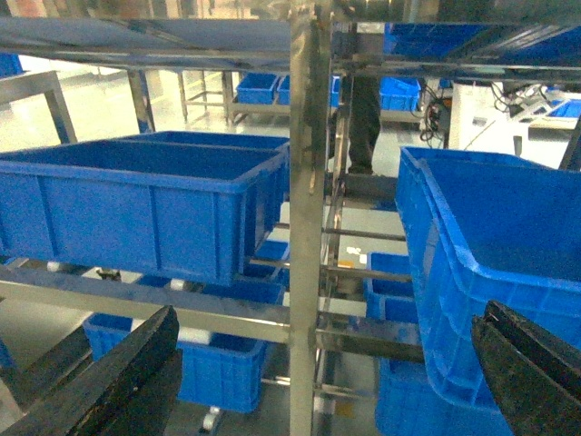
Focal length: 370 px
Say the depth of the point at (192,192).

514 mm or so.

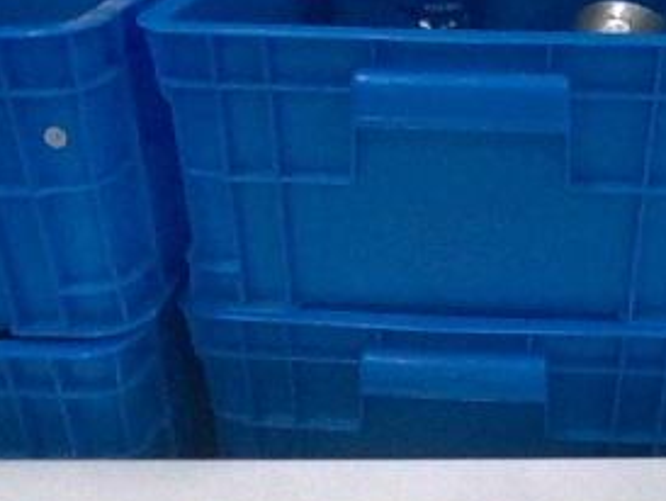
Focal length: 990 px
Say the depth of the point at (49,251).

504 mm or so.

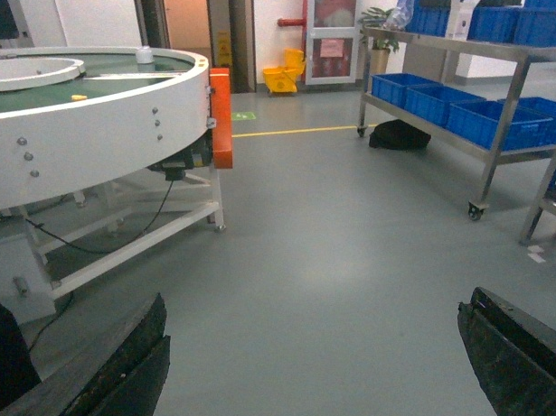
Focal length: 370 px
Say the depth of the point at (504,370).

87 mm or so.

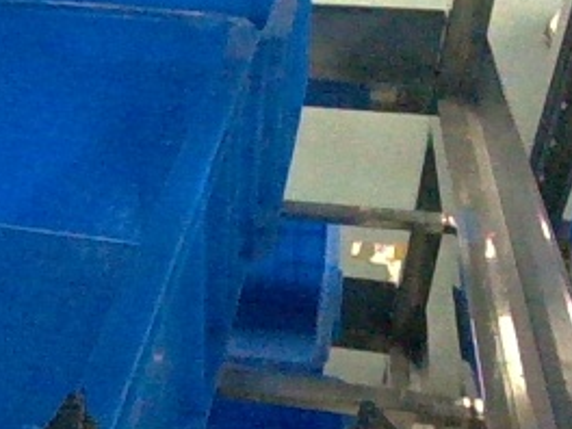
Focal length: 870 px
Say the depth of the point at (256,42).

464 mm or so.

